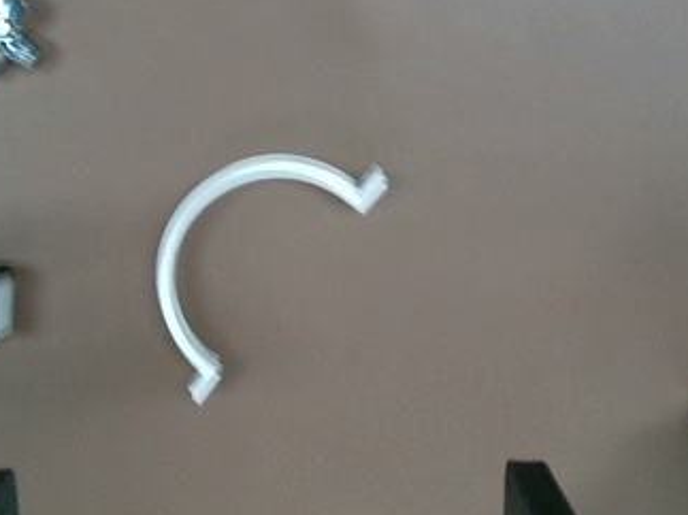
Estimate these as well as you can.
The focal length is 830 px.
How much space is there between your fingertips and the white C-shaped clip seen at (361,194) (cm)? Roughly 39.1 cm
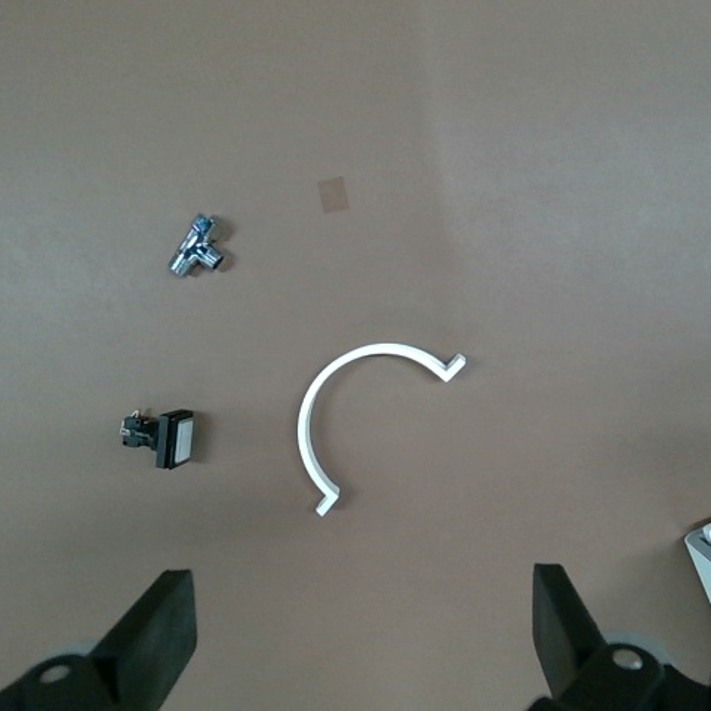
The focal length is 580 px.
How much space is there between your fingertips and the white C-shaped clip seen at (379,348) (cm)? Roughly 37.8 cm
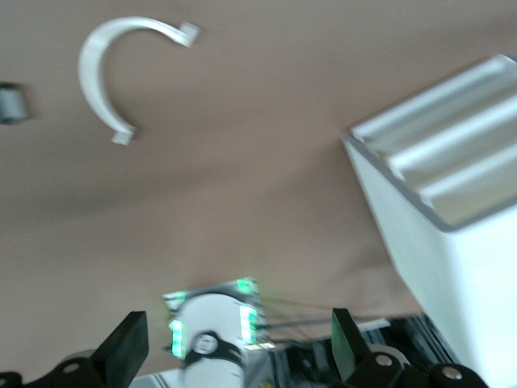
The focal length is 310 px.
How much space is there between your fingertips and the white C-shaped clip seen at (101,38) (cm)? Roughly 41.8 cm
